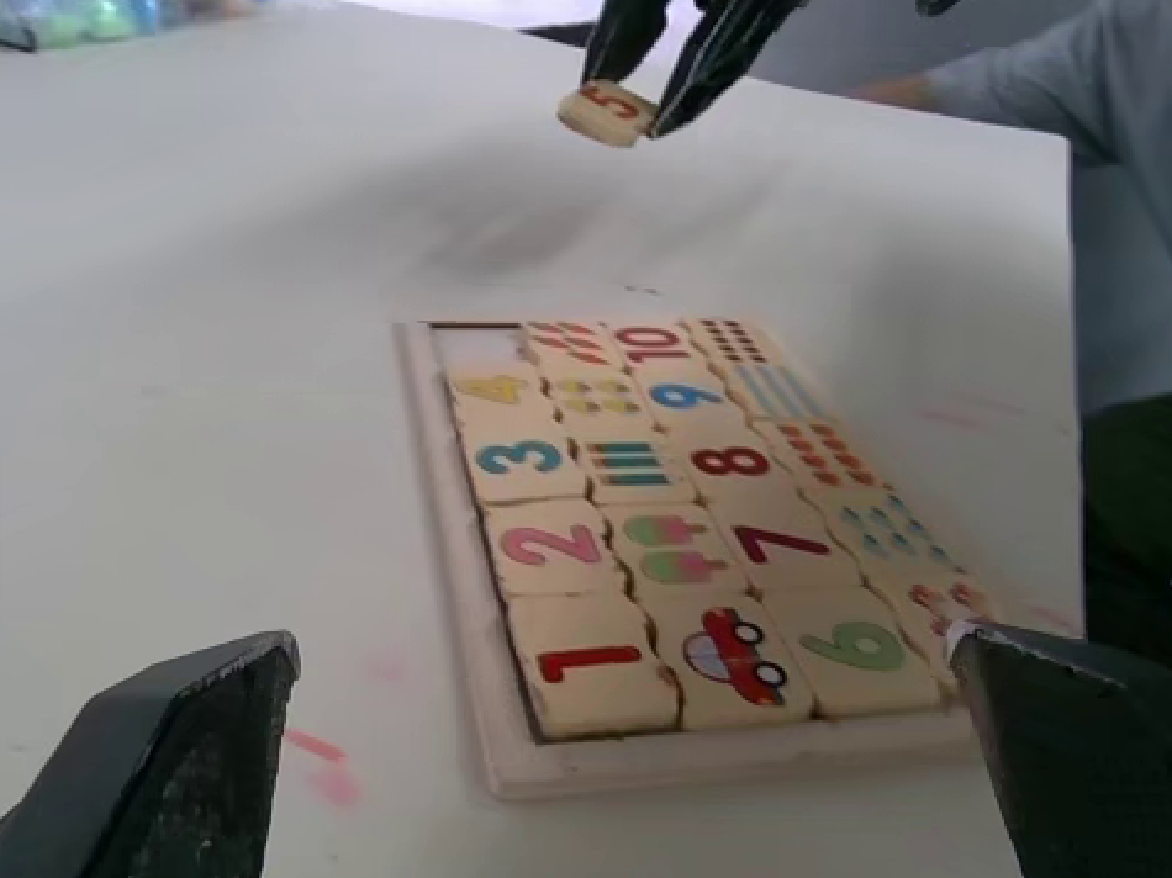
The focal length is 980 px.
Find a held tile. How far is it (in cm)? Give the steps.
Pixel: (608, 112)
Endpoints: (569, 95), (646, 133)
Size in the image = √((646 - 569)² + (133 - 95)²) = 86 px
Physical size ≈ 3.0 cm
Distance from the camera = focal length × physical size / size in the image = 980 × 3.0 / 86 = 34.2 cm
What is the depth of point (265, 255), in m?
0.352
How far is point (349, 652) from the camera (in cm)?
19.3
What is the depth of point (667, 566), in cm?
21.9
